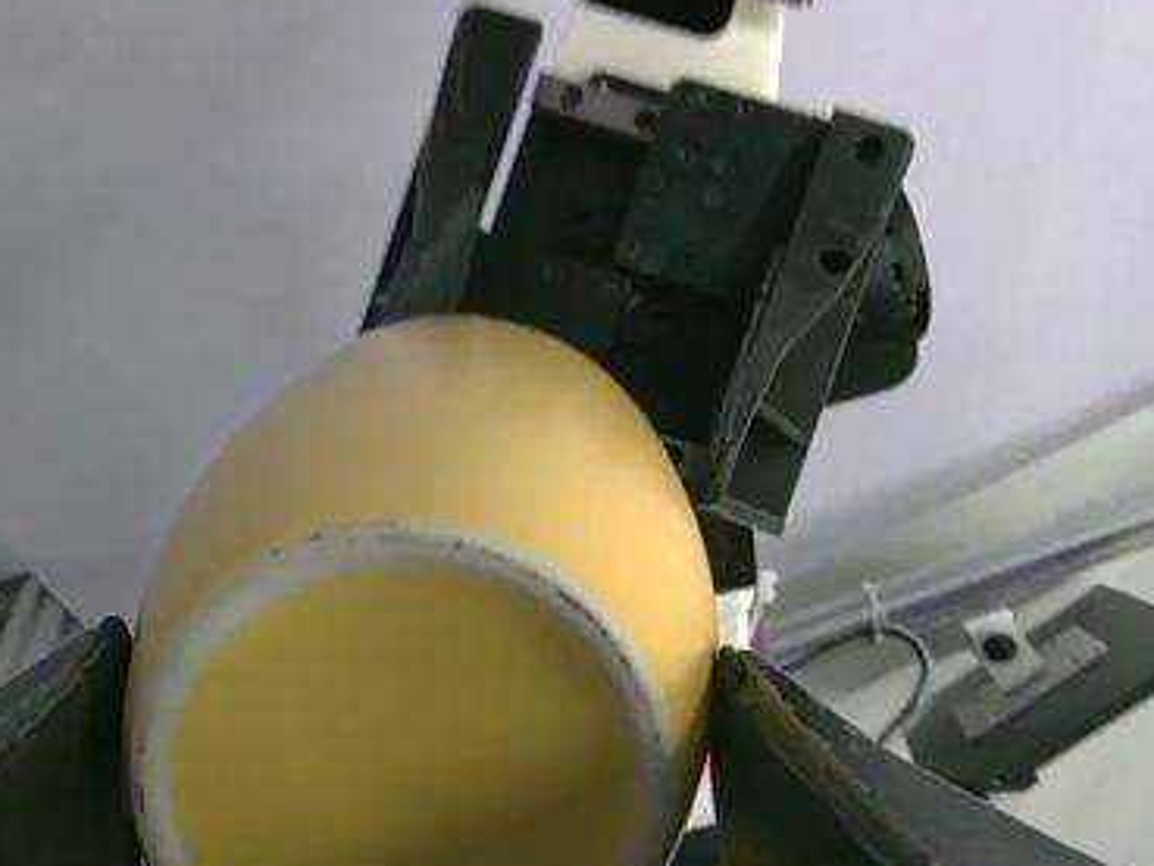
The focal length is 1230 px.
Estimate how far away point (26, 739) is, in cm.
11.0
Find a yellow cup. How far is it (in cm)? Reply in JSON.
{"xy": [426, 623], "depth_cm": 12.2}
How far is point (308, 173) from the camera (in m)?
0.72
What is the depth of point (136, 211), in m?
0.72
